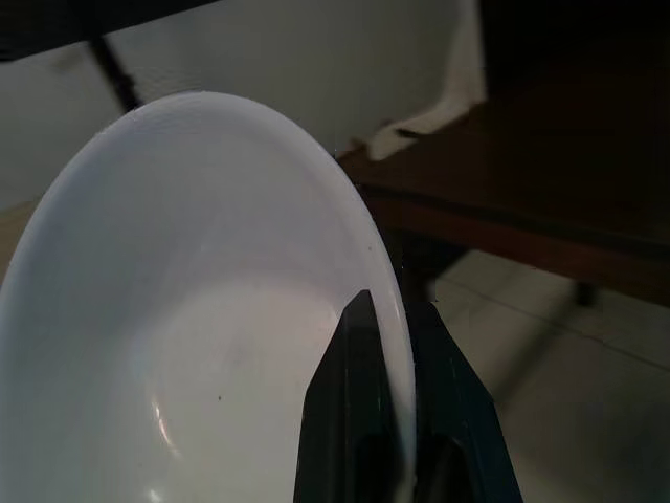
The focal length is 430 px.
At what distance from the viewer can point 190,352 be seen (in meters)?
0.135

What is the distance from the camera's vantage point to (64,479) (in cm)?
12.8

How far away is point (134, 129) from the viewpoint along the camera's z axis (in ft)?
0.365

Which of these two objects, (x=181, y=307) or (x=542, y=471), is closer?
(x=181, y=307)

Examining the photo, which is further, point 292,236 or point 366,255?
point 292,236

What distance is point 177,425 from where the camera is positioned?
13.1 centimetres

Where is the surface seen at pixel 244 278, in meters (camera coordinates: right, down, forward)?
(-0.027, 0.010, 0.129)

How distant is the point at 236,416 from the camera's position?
0.123 metres

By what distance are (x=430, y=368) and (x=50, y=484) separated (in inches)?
5.00

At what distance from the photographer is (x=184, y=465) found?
0.417 ft

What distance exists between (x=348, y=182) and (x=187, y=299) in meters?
0.079

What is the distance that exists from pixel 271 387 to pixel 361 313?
0.053 meters

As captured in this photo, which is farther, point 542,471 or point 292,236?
point 542,471

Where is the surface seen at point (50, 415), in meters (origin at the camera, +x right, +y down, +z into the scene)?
(-0.088, 0.053, 0.133)

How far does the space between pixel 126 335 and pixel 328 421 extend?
10.1cm

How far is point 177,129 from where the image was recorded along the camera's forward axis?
0.352ft

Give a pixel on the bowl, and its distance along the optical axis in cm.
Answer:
(188, 315), 13.7 cm

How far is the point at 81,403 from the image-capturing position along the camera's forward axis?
135 millimetres
